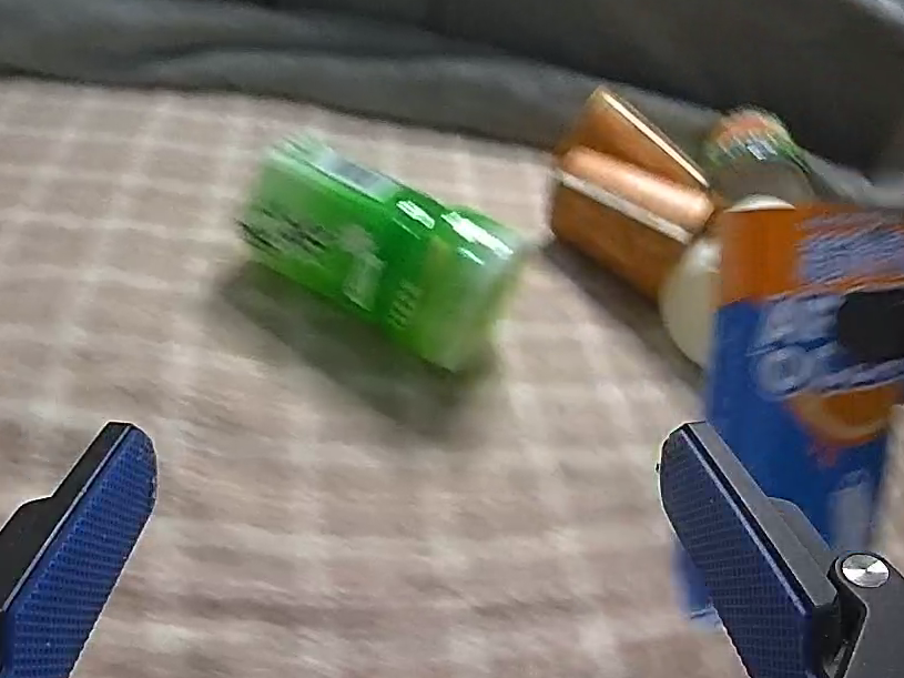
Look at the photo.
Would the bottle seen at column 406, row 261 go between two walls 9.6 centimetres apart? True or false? True.
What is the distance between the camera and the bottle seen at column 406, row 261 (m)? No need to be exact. 0.26 metres.
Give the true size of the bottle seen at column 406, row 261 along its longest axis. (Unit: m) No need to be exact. 0.11 metres.
